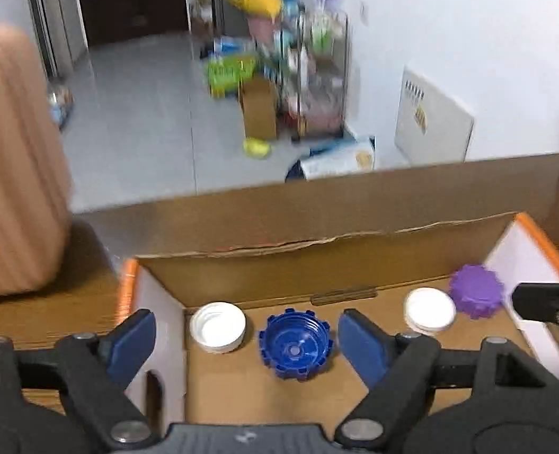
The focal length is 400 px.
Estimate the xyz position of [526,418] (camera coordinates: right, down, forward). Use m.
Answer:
(0.045, 0.035, 0.055)

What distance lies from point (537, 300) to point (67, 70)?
160.48 inches

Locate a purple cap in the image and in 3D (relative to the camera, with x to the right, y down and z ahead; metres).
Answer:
[476,290], at (0.173, 0.056, 0.313)

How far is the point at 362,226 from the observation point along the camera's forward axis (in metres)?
0.41

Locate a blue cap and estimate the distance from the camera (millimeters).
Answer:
(294, 348), 278 millimeters

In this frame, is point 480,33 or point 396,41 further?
point 396,41

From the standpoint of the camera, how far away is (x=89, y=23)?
3651 mm

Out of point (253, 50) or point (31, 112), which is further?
point (253, 50)

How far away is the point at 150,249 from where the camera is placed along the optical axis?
0.38 meters

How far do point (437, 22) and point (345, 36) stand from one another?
73.9 cm

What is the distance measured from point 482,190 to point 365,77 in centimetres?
137.0

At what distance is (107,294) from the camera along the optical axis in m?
0.34

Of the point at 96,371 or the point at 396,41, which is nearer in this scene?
the point at 96,371

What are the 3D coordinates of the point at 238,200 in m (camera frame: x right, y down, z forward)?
(-0.046, -0.030, 0.443)

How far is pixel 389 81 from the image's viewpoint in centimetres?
147.6

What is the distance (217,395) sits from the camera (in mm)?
264

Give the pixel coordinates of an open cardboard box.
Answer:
(325,268)

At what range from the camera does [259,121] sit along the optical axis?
1.98 m

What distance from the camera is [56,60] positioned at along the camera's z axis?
117.83 inches

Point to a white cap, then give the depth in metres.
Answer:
[219, 326], 0.293 metres

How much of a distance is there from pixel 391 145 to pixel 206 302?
139.9cm
